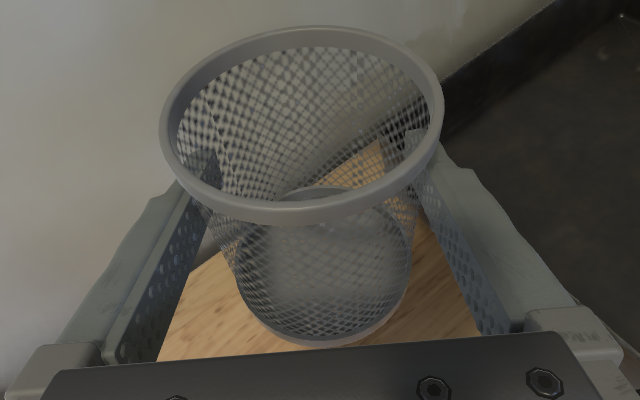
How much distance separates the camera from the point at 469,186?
0.119m

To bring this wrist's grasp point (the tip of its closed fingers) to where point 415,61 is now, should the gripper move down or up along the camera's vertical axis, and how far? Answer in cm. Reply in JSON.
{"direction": "up", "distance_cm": 2.5}

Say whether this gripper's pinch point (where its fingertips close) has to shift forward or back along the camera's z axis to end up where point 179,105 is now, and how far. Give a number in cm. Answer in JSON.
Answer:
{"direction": "back", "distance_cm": 4.5}

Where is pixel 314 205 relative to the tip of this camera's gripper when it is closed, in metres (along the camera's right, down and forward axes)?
(0.002, 0.019, -0.078)

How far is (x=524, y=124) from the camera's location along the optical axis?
288 mm

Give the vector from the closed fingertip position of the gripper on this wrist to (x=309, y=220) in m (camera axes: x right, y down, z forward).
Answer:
(0.001, 0.023, -0.074)

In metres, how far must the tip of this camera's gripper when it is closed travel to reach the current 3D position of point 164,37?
0.089

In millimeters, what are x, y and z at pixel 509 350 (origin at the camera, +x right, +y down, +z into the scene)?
(28, 23, 59)

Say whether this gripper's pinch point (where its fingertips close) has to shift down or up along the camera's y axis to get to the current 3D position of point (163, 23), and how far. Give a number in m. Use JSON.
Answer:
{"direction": "up", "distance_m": 0.061}

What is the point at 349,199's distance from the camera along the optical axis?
90mm

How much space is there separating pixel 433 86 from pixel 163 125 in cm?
7.7

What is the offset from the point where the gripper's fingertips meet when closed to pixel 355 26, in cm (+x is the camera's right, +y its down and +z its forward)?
(2.5, -8.9, 7.6)

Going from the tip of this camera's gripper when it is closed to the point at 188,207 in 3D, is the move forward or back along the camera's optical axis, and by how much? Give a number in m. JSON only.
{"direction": "back", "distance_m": 0.040}

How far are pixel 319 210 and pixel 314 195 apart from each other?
122 millimetres

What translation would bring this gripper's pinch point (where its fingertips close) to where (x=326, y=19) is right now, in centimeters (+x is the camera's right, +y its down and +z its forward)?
(0.7, -8.6, 6.0)

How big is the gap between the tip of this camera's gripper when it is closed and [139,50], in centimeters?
9.3

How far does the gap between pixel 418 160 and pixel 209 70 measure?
79 millimetres

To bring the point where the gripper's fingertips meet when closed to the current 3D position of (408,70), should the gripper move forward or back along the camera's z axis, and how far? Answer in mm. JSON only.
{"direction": "back", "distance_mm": 41}

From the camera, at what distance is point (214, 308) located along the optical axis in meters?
0.268

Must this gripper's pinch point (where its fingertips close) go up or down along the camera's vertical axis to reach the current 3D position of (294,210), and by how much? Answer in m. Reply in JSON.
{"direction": "down", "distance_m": 0.020}
